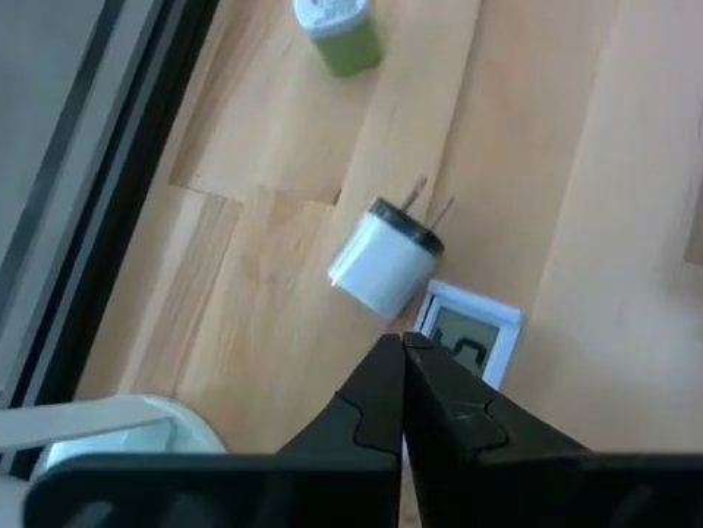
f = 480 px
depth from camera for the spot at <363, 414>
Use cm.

6.7

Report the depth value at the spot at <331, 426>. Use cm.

6.3

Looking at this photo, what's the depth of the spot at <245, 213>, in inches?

8.5

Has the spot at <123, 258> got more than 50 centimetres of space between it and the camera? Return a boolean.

false

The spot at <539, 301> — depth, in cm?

17.4

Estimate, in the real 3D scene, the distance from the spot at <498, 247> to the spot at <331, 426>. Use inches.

5.3

